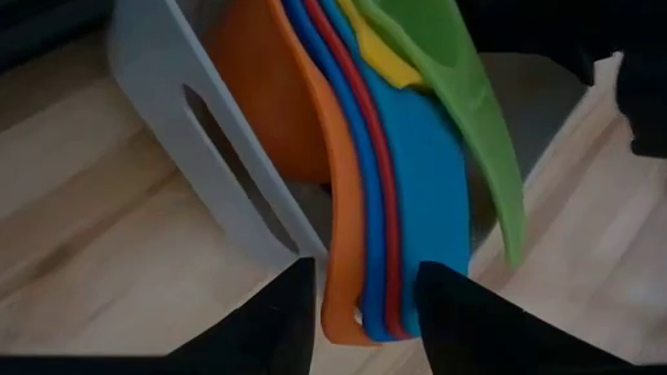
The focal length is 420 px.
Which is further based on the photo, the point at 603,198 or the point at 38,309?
the point at 603,198

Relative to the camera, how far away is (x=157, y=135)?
0.174 m

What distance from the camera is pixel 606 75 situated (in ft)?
1.263

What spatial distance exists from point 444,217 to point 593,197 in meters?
0.334

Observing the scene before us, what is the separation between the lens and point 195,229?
0.632 ft

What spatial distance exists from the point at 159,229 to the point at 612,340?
0.471 metres

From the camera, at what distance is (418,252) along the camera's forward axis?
121 millimetres

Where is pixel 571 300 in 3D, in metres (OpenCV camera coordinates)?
(0.220, 0.105, 0.379)

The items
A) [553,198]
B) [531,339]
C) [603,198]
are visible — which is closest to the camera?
[531,339]

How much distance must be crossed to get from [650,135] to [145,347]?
21.9 cm

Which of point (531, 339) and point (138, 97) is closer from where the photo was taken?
point (531, 339)

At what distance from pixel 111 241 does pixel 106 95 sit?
60mm

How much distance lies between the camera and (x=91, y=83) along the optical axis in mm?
168

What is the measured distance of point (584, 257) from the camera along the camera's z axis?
38.7cm

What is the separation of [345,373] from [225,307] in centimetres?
8.9

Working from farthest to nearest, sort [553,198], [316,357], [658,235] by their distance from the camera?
[658,235]
[553,198]
[316,357]

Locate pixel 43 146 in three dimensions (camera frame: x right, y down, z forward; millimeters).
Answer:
(-111, -16, 160)

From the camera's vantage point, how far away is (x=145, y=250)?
0.595 ft

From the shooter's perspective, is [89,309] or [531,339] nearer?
[531,339]

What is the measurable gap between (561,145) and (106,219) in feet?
1.118

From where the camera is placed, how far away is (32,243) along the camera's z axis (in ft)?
0.522

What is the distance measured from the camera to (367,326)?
118 mm

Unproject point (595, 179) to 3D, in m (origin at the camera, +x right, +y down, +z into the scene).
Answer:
(0.244, -0.008, 0.388)
